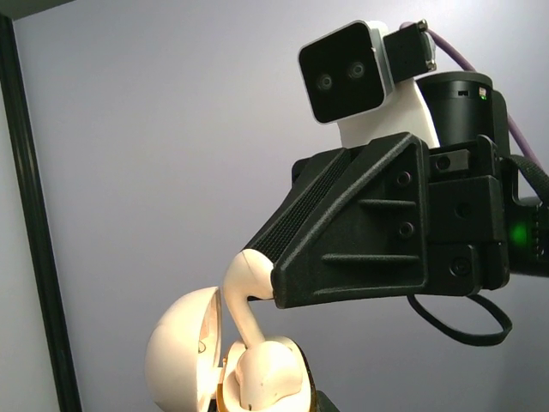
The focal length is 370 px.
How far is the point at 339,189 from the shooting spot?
13.3 cm

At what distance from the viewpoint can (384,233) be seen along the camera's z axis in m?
0.147

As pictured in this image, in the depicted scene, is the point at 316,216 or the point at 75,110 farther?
the point at 75,110

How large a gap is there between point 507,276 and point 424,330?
1.658 ft

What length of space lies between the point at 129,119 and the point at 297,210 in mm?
667

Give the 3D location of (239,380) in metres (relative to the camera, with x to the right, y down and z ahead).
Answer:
(-0.008, 0.038, 0.080)

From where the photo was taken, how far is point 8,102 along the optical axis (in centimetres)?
74.4

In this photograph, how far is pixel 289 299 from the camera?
108mm

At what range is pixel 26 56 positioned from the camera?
759 mm

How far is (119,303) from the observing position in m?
0.732

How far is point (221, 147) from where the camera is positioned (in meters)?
0.670

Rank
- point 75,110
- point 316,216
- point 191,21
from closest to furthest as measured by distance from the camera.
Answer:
point 316,216 → point 191,21 → point 75,110

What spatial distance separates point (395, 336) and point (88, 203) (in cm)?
62.6

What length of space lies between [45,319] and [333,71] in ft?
2.679

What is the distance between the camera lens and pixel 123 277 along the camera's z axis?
72.8 cm

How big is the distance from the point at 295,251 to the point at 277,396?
0.152 feet

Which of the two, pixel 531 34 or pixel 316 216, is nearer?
pixel 316 216

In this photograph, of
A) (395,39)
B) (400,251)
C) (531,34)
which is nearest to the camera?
(400,251)

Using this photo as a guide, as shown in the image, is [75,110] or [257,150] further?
[75,110]

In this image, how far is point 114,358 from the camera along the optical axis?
0.739 metres

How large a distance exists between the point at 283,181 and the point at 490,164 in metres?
0.500

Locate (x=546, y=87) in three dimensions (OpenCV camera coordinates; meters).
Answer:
(0.401, -0.174, 0.556)

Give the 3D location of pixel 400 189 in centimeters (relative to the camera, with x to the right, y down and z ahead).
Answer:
(5.0, -0.7, 15.0)
